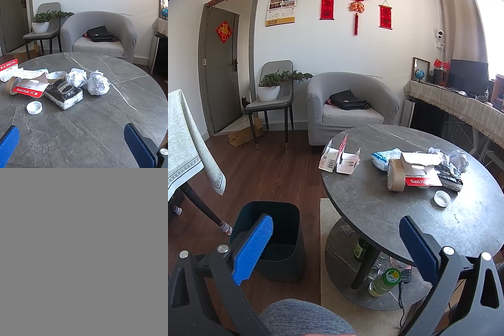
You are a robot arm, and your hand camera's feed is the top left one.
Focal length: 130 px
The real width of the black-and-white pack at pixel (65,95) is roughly 5 cm.
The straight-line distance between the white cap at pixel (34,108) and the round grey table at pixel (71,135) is 10 cm.
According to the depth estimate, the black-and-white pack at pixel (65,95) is 25 cm from the camera.
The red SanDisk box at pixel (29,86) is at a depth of 28 cm.
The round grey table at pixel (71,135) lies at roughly 20 cm from the camera.
